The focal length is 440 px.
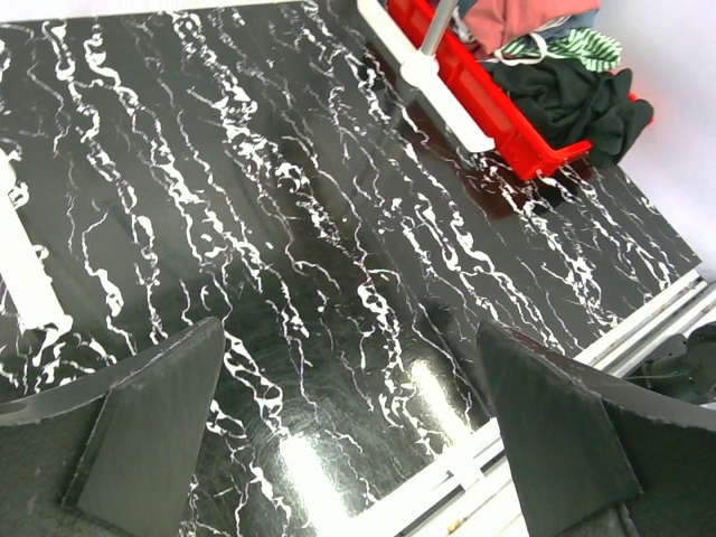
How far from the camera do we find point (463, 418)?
18.58 inches

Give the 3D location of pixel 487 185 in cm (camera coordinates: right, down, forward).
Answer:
(19.1, -13.1, 65.0)

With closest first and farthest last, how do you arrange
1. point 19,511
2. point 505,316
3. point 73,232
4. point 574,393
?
point 19,511
point 574,393
point 73,232
point 505,316

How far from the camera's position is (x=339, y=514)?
1.299ft

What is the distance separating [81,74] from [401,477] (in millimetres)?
602

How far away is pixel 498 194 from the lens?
2.128 ft

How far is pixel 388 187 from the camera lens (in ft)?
1.946

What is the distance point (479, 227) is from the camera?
0.607 m

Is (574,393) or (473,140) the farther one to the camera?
(473,140)

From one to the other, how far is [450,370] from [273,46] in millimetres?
538

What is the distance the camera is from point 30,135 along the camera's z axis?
480 millimetres

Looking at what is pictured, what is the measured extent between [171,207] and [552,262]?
1.653ft

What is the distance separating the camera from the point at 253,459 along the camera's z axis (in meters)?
0.397

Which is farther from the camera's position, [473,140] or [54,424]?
[473,140]

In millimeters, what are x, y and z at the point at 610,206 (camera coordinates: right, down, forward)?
(412, -109, 711)

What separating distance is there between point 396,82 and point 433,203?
9.32 inches

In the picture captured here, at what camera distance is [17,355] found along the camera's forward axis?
381 mm
